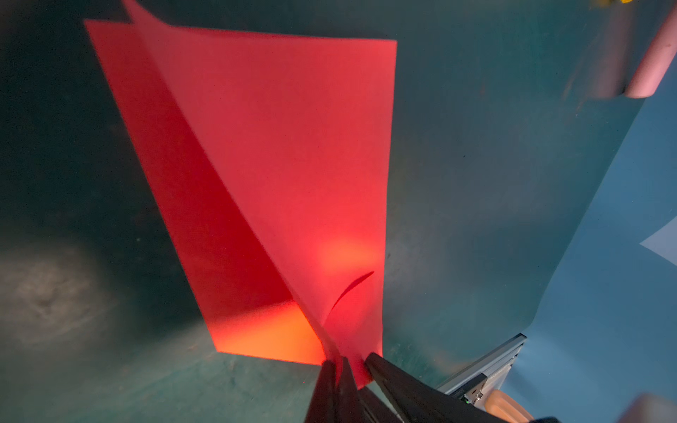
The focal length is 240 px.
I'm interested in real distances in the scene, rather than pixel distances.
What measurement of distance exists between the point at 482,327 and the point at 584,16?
12.46 inches

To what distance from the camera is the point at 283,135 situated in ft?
0.28

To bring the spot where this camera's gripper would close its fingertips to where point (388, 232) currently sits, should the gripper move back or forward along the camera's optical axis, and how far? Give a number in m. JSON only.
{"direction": "forward", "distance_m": 0.047}

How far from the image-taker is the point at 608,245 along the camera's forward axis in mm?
408

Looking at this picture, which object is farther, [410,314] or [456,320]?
[456,320]

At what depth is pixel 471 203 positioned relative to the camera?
18.5cm

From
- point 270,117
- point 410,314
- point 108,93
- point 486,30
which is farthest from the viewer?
point 410,314

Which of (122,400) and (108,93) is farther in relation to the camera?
(122,400)

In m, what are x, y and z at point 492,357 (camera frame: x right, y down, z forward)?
(0.273, 0.217, 0.411)

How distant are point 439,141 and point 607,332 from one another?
55.6 centimetres

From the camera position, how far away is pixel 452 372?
1.060ft

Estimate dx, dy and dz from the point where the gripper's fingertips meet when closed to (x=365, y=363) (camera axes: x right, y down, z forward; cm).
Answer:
(1.9, 3.2, 5.6)

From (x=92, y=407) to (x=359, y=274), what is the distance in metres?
0.12

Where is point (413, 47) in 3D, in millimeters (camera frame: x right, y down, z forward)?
(35, -74, 106)

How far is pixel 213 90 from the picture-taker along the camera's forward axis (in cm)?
7.0

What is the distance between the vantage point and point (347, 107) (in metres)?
0.10

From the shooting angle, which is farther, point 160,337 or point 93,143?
point 160,337

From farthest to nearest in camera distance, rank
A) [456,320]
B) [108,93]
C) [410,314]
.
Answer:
[456,320], [410,314], [108,93]

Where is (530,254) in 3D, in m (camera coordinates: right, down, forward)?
(0.268, 0.039, 0.325)

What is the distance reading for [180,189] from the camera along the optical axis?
0.246ft

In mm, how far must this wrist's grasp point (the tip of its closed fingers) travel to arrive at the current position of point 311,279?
36

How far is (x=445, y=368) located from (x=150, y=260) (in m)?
0.34

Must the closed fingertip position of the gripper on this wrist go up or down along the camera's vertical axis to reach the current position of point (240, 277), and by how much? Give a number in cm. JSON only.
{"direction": "up", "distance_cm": 3.1}

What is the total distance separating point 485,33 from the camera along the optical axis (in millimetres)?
127

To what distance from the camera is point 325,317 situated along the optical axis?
0.13m

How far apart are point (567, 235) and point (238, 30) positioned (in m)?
0.55
